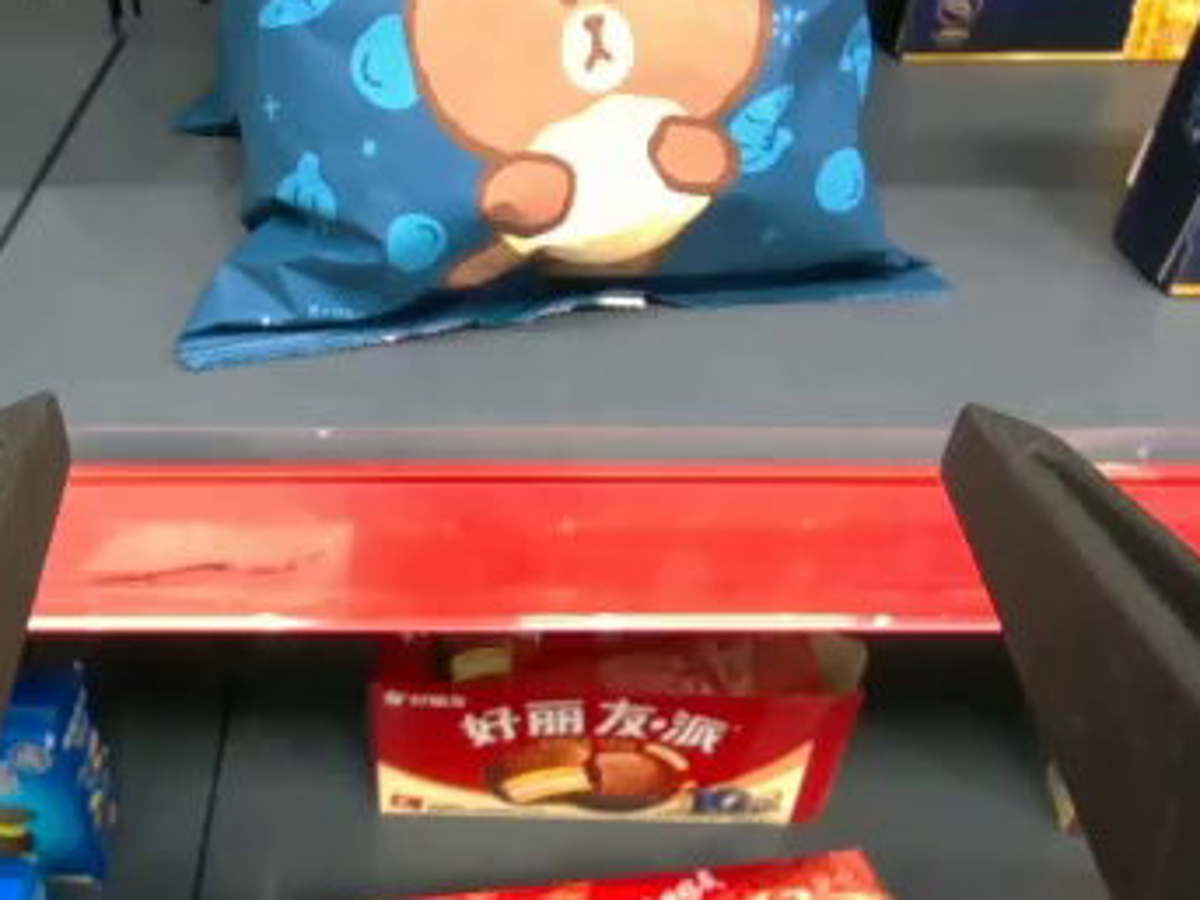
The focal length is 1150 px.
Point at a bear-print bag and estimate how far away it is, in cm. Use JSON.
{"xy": [551, 33], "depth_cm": 25.3}
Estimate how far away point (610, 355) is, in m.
0.28
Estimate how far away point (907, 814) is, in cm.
62.6
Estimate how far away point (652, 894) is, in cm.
48.3
